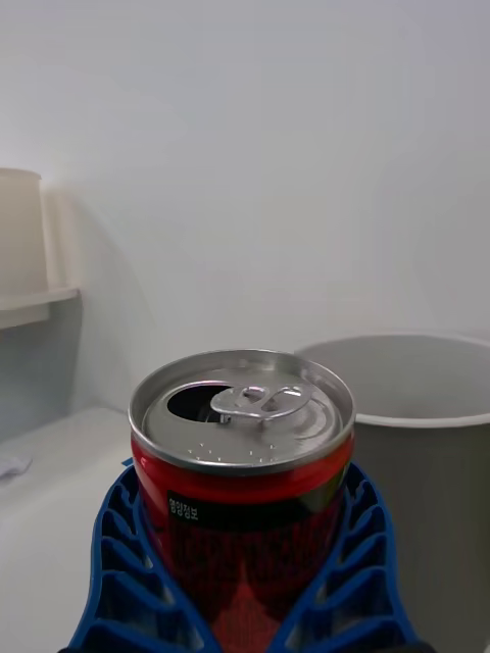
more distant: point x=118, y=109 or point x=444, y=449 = Point x=118, y=109
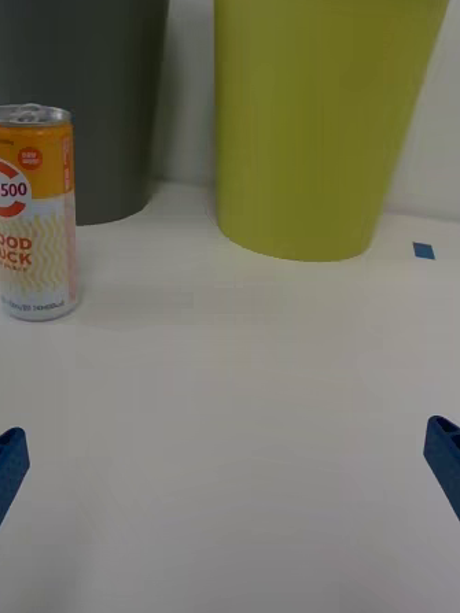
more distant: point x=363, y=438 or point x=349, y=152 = Point x=349, y=152
